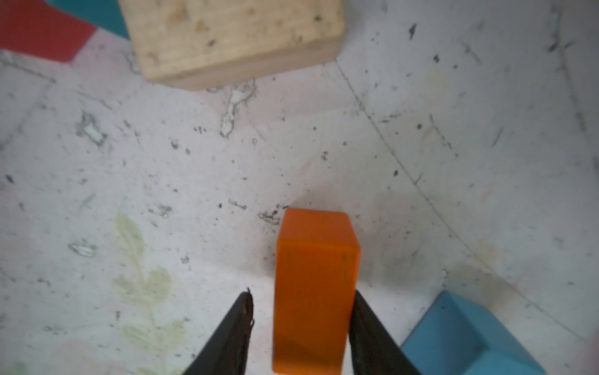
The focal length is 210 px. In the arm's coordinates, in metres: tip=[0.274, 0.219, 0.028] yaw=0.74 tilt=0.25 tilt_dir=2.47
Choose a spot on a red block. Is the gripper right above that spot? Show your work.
Red block: pixel (48, 29)
Where the gripper would land: (298, 304)
Gap right in the image ≈ -0.089 m
Gap up in the image ≈ 0.103 m
Image right, in the arm's axes = (cos(yaw), sin(yaw)) = (cos(0.74), sin(0.74)) = (0.738, 0.674)
Image up, in the arm's axes = (-sin(yaw), cos(yaw)) = (-0.674, 0.738)
Move = gap right × image right + gap up × image up = -0.089 × (0.738, 0.674) + 0.103 × (-0.674, 0.738) = (-0.135, 0.016) m
Goal = tip + move = (0.274, 0.219) + (-0.135, 0.016) = (0.139, 0.235) m
Length of the move = √((-0.135)² + 0.016²) = 0.136 m
Lined up (within 0.02 m)? 0.136 ≥ 0.02, so no
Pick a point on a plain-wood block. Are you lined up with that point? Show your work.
Plain-wood block: pixel (202, 43)
Where the gripper would land: (298, 304)
Gap right in the image ≈ -0.026 m
Gap up in the image ≈ 0.093 m
Image right, in the arm's axes = (cos(yaw), sin(yaw)) = (cos(0.74), sin(0.74)) = (0.738, 0.674)
Image up, in the arm's axes = (-sin(yaw), cos(yaw)) = (-0.674, 0.738)
Move = gap right × image right + gap up × image up = -0.026 × (0.738, 0.674) + 0.093 × (-0.674, 0.738) = (-0.082, 0.051) m
Goal = tip + move = (0.274, 0.219) + (-0.082, 0.051) = (0.192, 0.270) m
Length of the move = √((-0.082)² + 0.051²) = 0.097 m
Lined up (within 0.02 m)? 0.097 ≥ 0.02, so no
